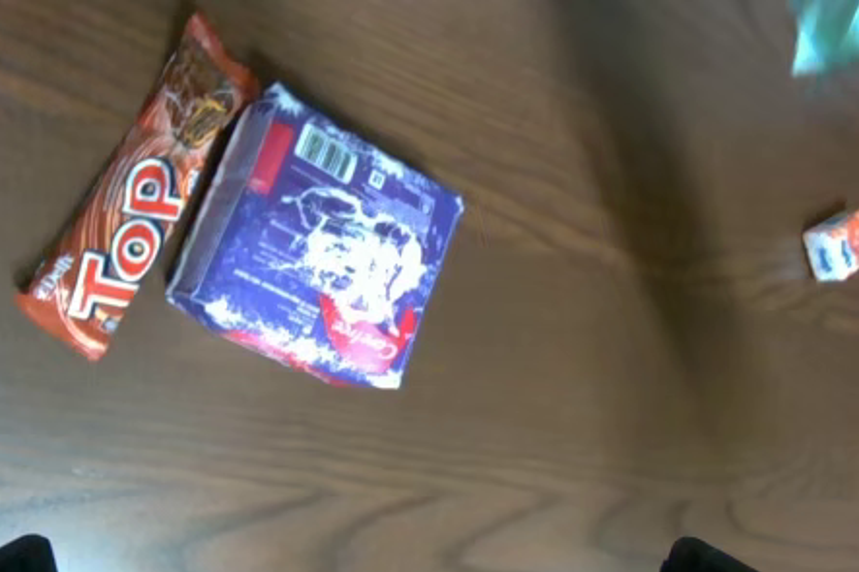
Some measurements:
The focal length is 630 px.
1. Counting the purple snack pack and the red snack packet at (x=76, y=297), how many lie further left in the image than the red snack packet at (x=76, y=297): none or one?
none
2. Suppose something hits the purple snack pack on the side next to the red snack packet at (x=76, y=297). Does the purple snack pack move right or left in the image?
right
